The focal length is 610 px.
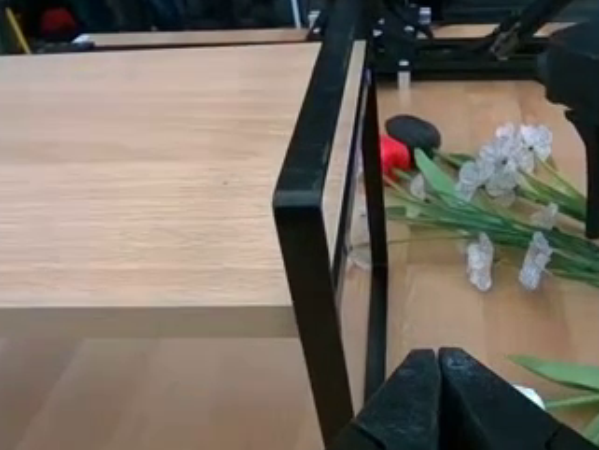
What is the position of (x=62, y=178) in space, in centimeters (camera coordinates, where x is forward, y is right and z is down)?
(22.1, -8.1, -1.6)

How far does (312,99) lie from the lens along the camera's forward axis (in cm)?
17.4

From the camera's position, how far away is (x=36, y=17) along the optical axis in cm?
212.1

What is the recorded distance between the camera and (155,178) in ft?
0.704

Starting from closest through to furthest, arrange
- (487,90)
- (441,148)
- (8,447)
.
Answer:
1. (8,447)
2. (441,148)
3. (487,90)

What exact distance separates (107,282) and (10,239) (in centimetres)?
4.4

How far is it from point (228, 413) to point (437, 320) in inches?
5.16

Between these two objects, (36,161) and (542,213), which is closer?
(36,161)

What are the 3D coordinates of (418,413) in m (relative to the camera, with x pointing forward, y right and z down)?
(0.076, 0.016, 0.025)

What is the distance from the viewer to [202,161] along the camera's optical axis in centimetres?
22.2

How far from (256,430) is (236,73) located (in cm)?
17.3

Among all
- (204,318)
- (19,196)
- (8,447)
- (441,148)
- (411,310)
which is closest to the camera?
(204,318)

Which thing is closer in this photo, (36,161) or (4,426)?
(36,161)

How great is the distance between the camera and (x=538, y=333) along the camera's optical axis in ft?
1.079

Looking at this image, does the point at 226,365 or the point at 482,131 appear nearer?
the point at 226,365

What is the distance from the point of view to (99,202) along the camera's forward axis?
205 mm

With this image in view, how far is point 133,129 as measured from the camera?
9.83 inches

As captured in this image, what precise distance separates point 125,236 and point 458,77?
513mm

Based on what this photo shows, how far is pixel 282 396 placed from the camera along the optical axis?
0.317 metres

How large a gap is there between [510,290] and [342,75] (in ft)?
0.750

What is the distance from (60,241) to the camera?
0.619ft

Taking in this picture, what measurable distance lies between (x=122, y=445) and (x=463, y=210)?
258 mm

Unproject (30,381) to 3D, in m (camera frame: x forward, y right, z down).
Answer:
(0.351, -0.151, 0.089)
